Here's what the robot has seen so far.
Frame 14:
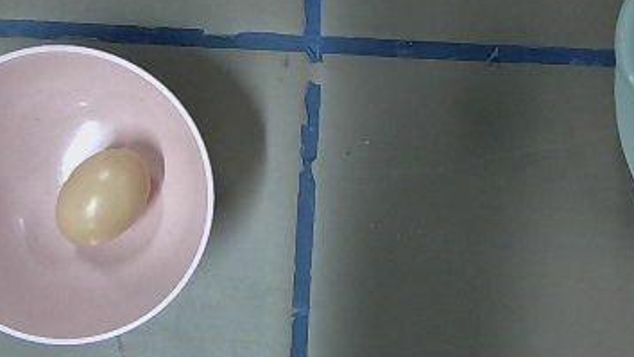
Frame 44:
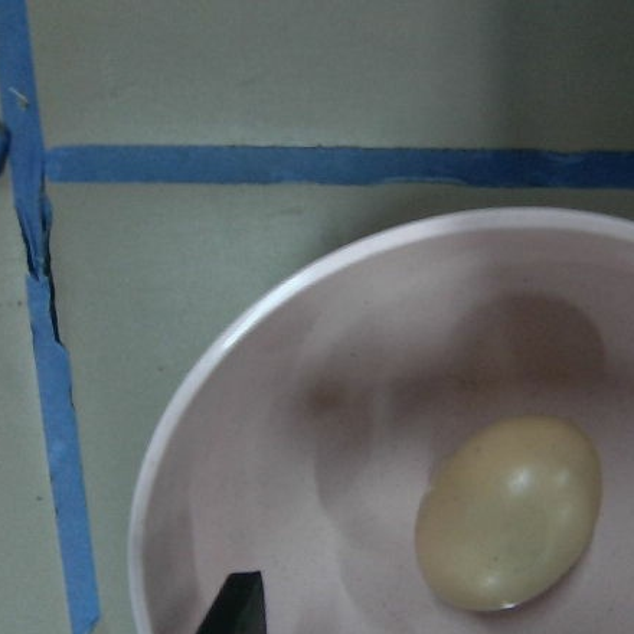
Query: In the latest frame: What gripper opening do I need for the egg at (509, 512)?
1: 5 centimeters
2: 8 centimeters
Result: 1
